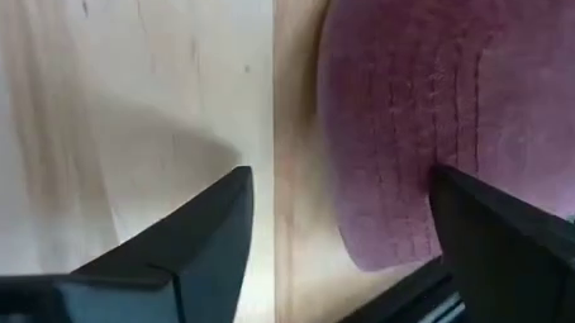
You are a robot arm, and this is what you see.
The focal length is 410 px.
Can you see if the maroon hat @ (519, 62) is left of the fingertips? True or false?

False.

